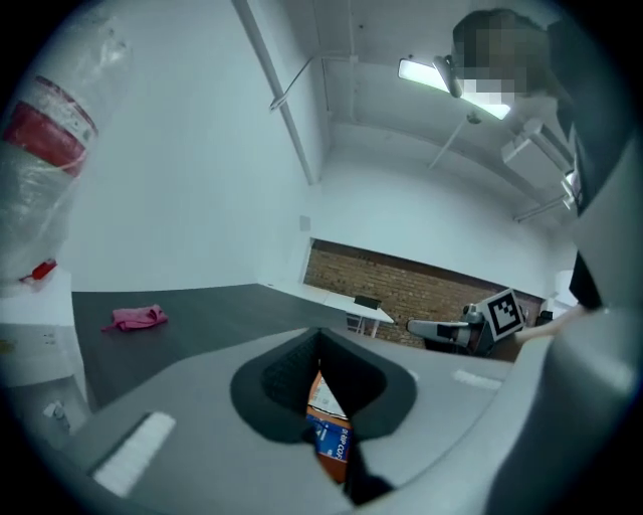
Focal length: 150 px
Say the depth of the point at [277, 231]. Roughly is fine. 1.36 m
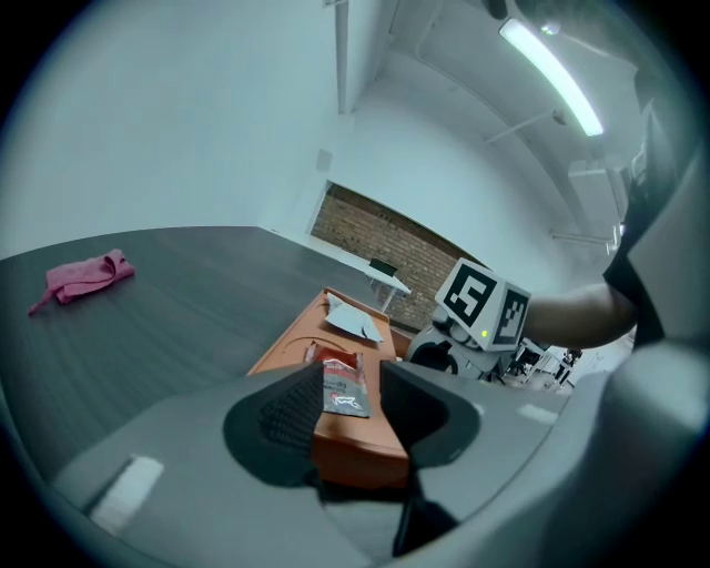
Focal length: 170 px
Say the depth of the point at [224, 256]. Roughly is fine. 0.41 m
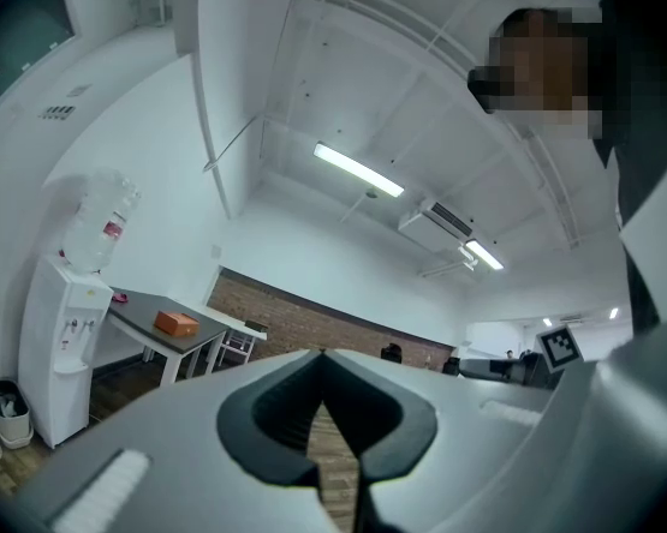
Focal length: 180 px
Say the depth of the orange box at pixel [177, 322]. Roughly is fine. 0.66 m
